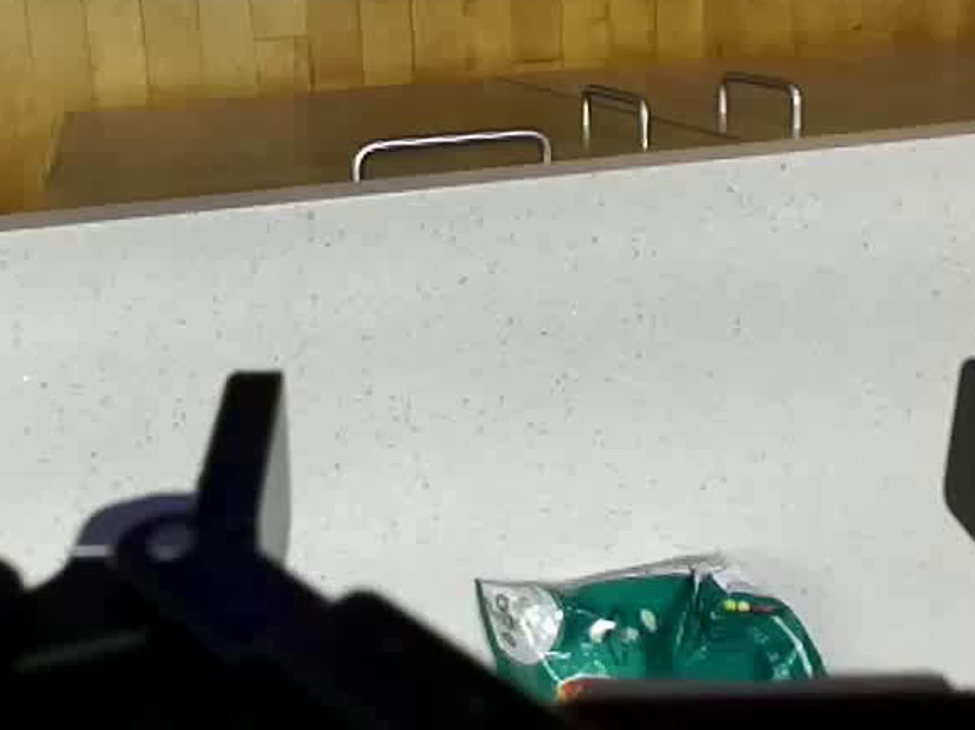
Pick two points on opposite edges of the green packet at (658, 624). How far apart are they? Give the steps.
Real size ≈ 13.9 cm
Opposite edges: (487, 640), (794, 613)
Apparent size = √((794 - 487)² + (640 - 613)²) = 308 px
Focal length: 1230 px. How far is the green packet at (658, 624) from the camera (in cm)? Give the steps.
Depth = focal length × real size / apparent size = 1230 × 13.9 / 308 = 55.5 cm
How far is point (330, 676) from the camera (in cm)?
8.9
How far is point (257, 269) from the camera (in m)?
0.50
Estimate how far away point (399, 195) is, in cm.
50.9
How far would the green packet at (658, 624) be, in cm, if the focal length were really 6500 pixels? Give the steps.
Depth = focal length × real size / apparent size = 6500 × 13.9 / 308 = 293.3 cm
